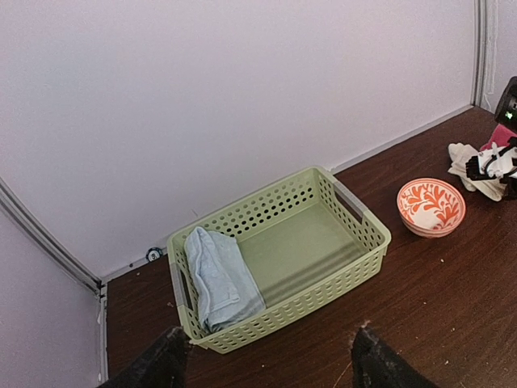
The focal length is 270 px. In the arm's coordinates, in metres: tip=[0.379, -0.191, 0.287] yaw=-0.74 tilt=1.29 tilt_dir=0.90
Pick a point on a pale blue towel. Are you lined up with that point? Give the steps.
Pale blue towel: pixel (218, 275)
Going straight down, the gripper lands: below the image
Offset right in the image ≈ -0.128 m
Offset up in the image ≈ 0.183 m
Image right, in the arm's axes = (cos(yaw), sin(yaw)) = (cos(-0.74), sin(-0.74)) = (0.738, -0.674)
Image up, in the arm's axes = (-sin(yaw), cos(yaw)) = (0.674, 0.738)
Move = offset right × image right + offset up × image up = -0.128 × (0.738, -0.674) + 0.183 × (0.674, 0.738) = (0.029, 0.221) m
Goal = tip + move = (0.379, -0.191) + (0.029, 0.221) = (0.408, 0.030) m
Distance to move = √(0.029² + 0.221²) = 0.223 m
Lined up (within 0.02 m)? 0.223 ≥ 0.02, so no
